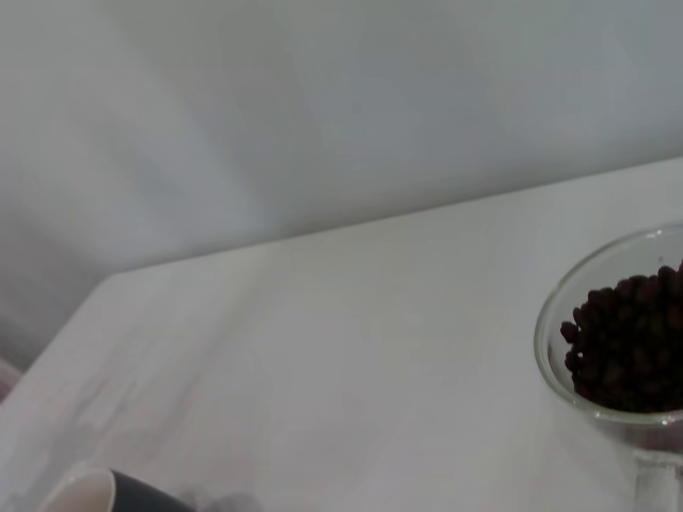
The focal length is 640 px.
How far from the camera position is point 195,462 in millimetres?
473

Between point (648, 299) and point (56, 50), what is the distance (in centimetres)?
49.5

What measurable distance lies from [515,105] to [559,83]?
3.2cm

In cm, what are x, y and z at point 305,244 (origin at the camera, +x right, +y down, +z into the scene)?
(-4.0, -1.2, 60.1)

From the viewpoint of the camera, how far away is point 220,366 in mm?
543

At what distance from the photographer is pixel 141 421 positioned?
56.4cm

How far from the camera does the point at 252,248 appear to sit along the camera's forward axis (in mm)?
665

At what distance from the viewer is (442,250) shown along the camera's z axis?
1.523 ft

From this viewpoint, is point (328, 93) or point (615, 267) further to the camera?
point (328, 93)

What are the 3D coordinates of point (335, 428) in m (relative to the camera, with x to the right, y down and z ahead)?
(-0.008, 0.107, 0.405)

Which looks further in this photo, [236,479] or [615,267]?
[236,479]

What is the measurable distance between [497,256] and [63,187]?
504 millimetres

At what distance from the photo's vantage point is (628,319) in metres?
0.247

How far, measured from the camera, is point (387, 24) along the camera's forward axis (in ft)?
1.339

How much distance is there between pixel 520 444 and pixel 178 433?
0.298 m

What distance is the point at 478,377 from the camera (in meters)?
0.362

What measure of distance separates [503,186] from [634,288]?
23.6 centimetres

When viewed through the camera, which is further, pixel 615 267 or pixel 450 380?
pixel 450 380

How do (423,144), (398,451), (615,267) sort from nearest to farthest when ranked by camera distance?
1. (615,267)
2. (398,451)
3. (423,144)

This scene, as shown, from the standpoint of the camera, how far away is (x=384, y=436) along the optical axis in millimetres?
374

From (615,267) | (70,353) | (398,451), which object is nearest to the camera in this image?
(615,267)

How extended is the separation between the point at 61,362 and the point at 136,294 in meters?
0.122

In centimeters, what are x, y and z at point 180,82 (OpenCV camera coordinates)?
(-13.3, -13.9, 51.5)
